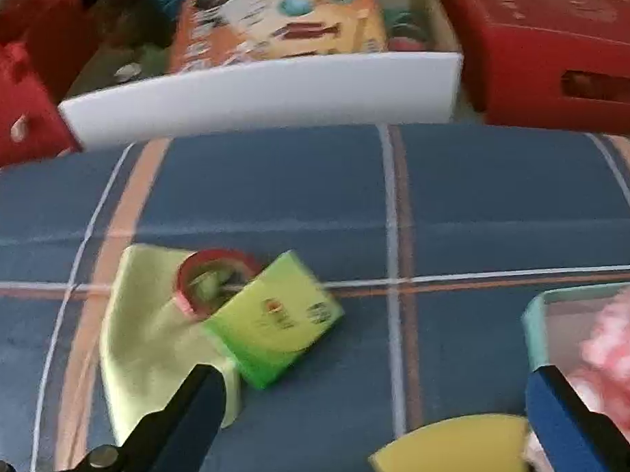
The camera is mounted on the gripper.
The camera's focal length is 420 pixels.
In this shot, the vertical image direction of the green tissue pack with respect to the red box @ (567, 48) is down.
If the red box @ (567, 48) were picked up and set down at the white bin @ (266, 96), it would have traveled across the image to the left.
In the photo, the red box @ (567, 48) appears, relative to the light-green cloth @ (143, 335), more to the right.
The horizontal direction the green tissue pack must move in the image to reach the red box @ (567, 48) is right.
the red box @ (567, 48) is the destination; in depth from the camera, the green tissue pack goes farther
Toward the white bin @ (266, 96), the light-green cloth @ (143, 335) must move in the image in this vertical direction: up.
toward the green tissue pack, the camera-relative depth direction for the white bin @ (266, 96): closer
